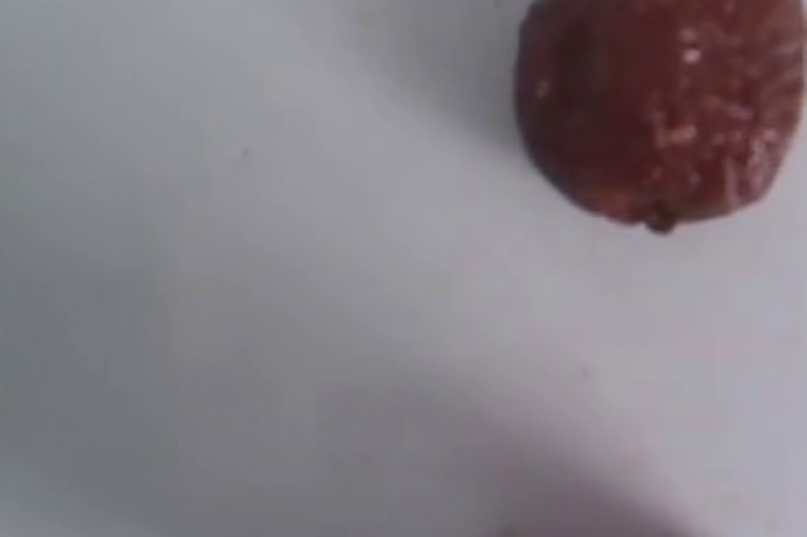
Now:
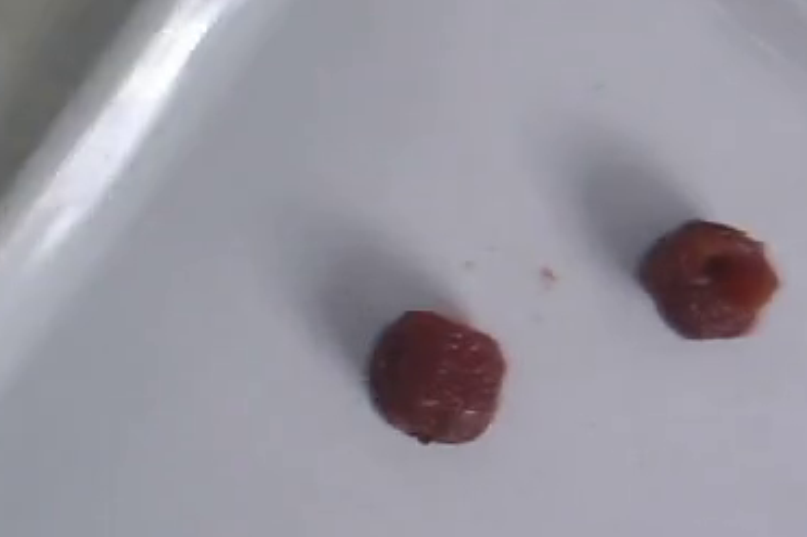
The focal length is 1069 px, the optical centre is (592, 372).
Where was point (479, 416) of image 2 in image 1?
[781, 137]
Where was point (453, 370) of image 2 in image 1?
[714, 46]
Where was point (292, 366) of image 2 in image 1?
[379, 150]
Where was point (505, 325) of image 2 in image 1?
out of view
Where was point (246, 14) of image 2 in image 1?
out of view
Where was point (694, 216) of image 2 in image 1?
out of view
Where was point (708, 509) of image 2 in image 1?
out of view
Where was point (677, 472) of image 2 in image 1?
out of view
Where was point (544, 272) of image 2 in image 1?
out of view
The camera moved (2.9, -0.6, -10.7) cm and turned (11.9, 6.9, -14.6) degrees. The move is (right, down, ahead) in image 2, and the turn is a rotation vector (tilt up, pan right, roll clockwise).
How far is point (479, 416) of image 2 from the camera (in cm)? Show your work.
Match in image 1: (781, 137)
Lens distortion: small
Corrected for the turn = (781, 137) rotated by (-11.9, -6.9, 14.6) degrees = (672, 399)
Parallax in x = 672 - 479 = 193 px
Pixels from centre = 672 - 592 = 80 px
Depth = (focal length × move right - pixels from centre × move ahead) / parallax = (1069 × 2.9 - 80 × (-10.7)) / 193 = (3100.1 - (-856)) / 193 = 3956.1 / 193 = 20.5 cm
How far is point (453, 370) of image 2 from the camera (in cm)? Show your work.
Match in image 1: (714, 46)
Lens distortion: small
Corrected for the turn = (714, 46) rotated by (-11.9, -6.9, 14.6) degrees = (631, 300)
Parallax in x = 631 - 453 = 178 px
Pixels from centre = 631 - 592 = 39 px
Depth = (focal length × move right - pixels from centre × move ahead) / parallax = (1069 × 2.9 - 39 × (-10.7)) / 178 = (3100.1 - (-417.3)) / 178 = 3517.4 / 178 = 19.8 cm
